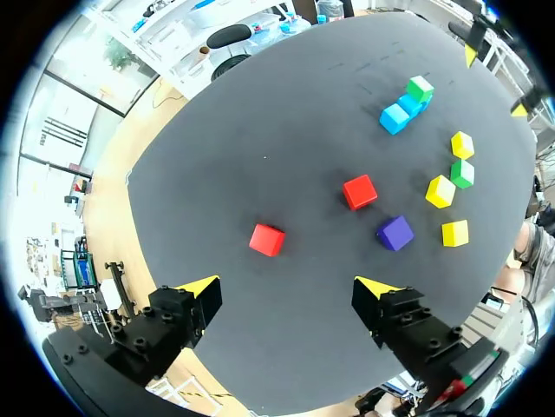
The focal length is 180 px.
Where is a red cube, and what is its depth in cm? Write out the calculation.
Location: (266, 241)
Opposite edges: (262, 253), (272, 227)
Size in the image = √((272 - 262)² + (253 - 227)²) = 28 px
Physical size ≈ 3.3 cm
Distance = focal length · physical size / size in the image = 180 · 3.3 / 28 = 21.2 cm
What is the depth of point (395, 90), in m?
0.221
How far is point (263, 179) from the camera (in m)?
0.252
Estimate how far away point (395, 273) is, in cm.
19.5
